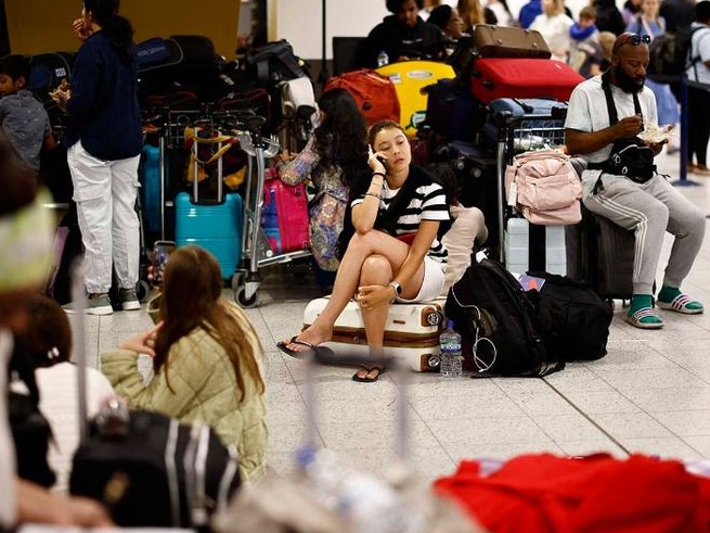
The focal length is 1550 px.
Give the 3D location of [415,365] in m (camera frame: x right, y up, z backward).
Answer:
(0.27, -0.44, -6.86)

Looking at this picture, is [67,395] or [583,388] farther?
[583,388]

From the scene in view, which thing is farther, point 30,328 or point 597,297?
point 597,297

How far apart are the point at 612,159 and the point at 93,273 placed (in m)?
2.74

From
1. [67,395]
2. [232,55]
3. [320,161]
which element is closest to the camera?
[67,395]

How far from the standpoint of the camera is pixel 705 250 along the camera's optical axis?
1027 cm

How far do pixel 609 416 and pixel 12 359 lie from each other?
10.7 feet

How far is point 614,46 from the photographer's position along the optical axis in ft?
25.7

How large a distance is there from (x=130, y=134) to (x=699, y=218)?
9.75 feet

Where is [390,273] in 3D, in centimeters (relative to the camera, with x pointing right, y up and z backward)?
(16, -3, -687)

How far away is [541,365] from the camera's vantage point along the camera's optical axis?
266 inches

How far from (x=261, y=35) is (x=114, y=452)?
511 inches

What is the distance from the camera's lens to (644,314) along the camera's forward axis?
7.81 m

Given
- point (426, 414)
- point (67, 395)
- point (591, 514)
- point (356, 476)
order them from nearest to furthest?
point (356, 476)
point (591, 514)
point (67, 395)
point (426, 414)

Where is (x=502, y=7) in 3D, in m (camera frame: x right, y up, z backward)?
(2.36, 4.15, -24.74)

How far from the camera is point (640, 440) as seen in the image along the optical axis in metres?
5.67

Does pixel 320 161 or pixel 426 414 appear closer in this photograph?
pixel 426 414

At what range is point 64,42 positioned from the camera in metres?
10.4

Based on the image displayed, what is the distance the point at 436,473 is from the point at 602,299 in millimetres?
2290

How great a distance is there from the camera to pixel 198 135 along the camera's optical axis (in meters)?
8.50

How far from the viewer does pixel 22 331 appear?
347 centimetres

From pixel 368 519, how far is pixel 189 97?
6.30 metres

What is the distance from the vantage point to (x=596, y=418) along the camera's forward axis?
599 cm
